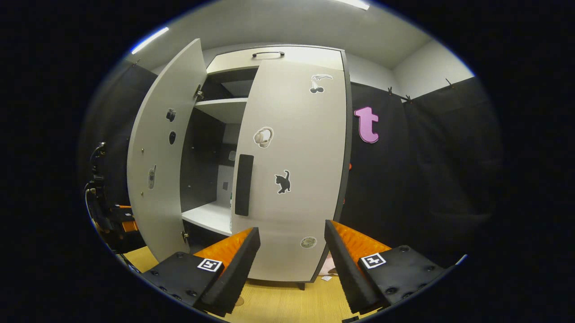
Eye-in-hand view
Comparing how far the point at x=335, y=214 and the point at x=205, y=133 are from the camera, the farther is the point at x=205, y=133.
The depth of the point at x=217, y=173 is 59.8 centimetres.
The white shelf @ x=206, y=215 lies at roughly 41.2 centimetres from the camera.
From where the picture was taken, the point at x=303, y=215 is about 30.0 centimetres away.
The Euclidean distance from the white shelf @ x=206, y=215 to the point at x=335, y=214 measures 41.2 centimetres.
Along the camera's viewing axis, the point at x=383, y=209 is 71.4 centimetres out.
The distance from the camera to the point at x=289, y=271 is 29.8 centimetres.
